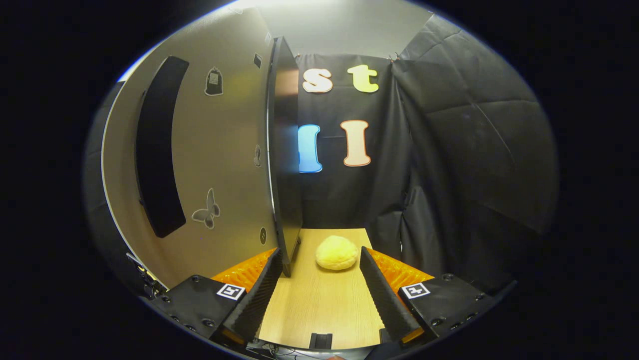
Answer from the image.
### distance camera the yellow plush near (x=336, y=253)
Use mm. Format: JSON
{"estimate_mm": 469}

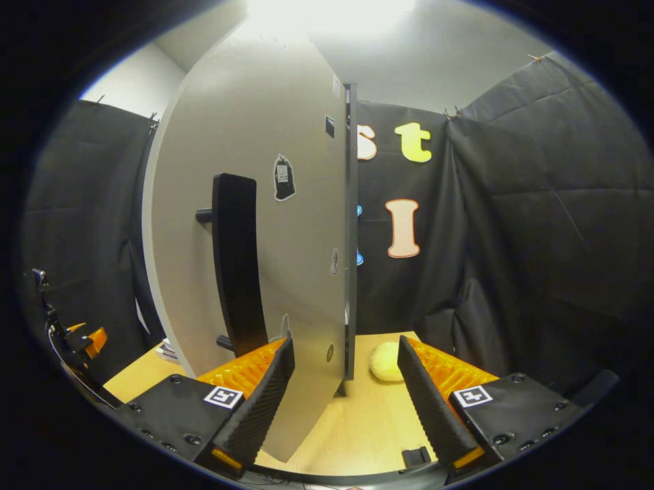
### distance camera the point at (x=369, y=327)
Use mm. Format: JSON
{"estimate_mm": 971}

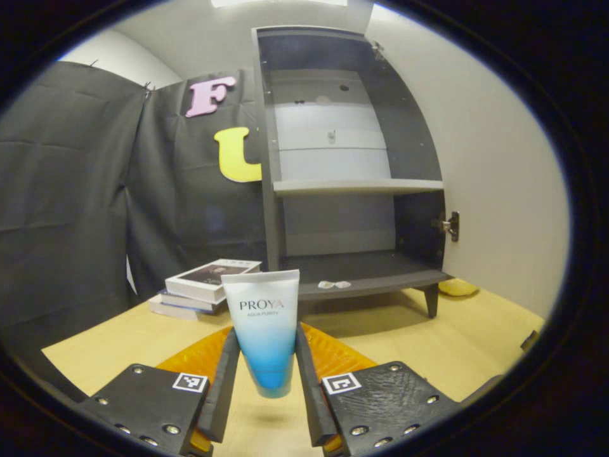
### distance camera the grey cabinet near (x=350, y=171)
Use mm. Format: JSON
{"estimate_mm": 607}

